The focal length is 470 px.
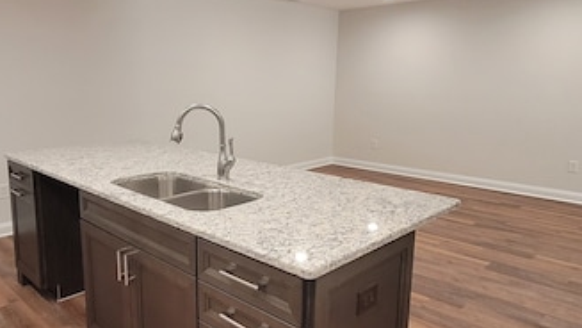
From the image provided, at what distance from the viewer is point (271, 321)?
1.39 m

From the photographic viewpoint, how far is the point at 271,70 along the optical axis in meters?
6.14

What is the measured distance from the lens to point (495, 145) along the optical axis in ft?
19.9

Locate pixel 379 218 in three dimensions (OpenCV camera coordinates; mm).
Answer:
(292, 190, 1698)

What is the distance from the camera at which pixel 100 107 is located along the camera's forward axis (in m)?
4.21

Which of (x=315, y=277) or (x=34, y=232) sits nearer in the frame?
(x=315, y=277)

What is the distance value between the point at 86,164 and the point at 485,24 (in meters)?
5.11

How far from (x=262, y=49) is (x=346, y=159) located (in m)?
2.29

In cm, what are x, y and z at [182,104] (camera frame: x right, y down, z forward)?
(-122, -65, 500)

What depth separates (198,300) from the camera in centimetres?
160

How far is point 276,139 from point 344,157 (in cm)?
140

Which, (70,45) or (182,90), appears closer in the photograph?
(70,45)

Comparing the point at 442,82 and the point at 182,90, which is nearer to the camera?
the point at 182,90

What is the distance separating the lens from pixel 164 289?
1730 mm

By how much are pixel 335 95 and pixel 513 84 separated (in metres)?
2.34

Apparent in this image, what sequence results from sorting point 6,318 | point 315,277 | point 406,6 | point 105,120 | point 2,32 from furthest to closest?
point 406,6 > point 105,120 > point 2,32 > point 6,318 > point 315,277

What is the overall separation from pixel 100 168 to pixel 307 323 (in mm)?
1554

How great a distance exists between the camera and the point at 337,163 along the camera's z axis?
24.3ft

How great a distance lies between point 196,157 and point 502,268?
7.82ft

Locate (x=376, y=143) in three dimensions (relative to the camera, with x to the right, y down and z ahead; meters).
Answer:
(1.15, -0.29, 6.99)

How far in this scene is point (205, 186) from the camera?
7.40ft

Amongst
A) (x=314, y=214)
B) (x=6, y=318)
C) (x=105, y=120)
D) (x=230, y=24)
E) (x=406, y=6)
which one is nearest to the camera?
(x=314, y=214)

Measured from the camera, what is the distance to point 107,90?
4245 millimetres
